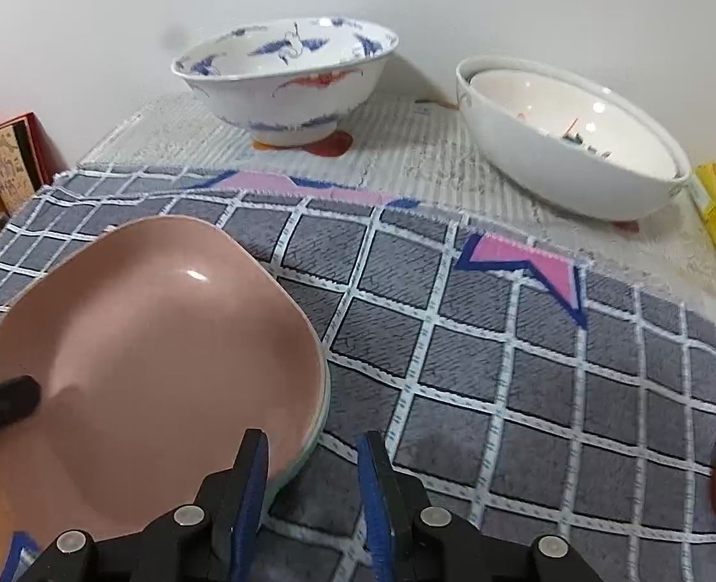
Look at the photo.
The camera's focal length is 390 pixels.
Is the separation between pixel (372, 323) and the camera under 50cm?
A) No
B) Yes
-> B
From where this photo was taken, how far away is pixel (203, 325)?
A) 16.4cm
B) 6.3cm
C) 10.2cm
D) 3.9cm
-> A
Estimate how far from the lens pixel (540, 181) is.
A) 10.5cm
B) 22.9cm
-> B
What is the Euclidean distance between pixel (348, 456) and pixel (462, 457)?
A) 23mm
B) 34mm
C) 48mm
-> C
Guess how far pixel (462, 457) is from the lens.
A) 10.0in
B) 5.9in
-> B
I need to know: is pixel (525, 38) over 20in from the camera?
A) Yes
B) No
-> B
